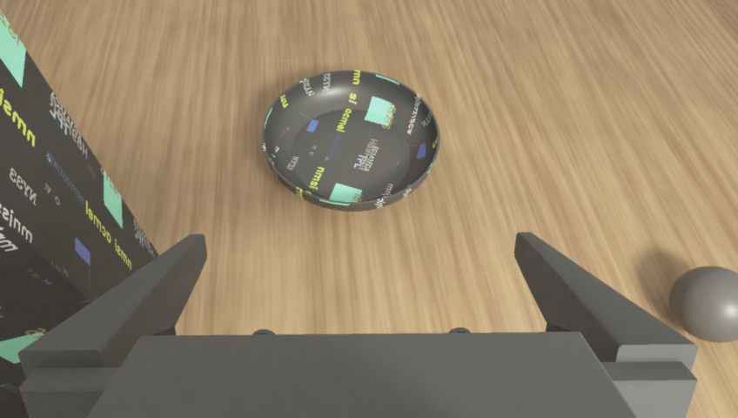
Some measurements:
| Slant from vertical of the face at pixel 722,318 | 39 deg |
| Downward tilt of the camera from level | 56 deg |
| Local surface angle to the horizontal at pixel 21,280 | 90 deg |
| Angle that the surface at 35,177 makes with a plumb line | 0 deg |
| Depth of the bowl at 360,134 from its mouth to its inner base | 2.2 cm |
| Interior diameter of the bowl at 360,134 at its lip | 11.5 cm |
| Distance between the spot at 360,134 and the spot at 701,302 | 23.0 cm |
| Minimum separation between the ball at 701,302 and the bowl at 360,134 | 15.7 cm |
